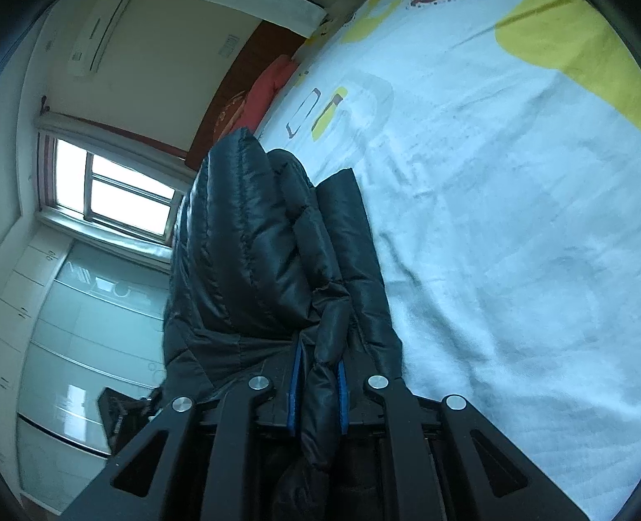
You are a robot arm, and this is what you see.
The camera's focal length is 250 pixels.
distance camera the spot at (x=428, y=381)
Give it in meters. roughly 0.099 meters
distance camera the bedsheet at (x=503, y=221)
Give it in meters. roughly 0.090 meters
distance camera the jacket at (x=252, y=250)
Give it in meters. roughly 0.125 meters
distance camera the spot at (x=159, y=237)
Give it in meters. roughly 2.404 meters
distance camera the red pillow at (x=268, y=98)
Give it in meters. roughly 1.065 meters
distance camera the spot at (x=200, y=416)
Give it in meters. roughly 0.061 meters
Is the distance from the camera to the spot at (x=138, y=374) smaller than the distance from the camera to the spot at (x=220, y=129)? no
